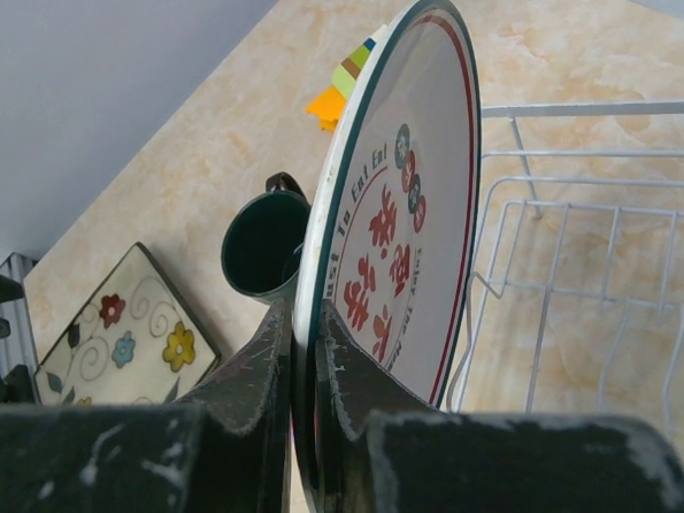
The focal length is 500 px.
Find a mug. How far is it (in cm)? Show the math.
Location: (268, 226)
Edge pixels: (253, 297), (275, 173)
Span in pixels = √((275 − 253)² + (297 − 173)²) = 126 px
Actual span ≈ 10.7 cm
Distance = focal length × actual span / span in pixels = 500 × 10.7 / 126 = 42.5 cm
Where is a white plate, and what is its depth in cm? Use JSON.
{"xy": [393, 211], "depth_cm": 17.6}
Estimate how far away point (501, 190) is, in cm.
39.5
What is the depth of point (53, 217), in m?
0.761
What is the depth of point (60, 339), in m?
0.583
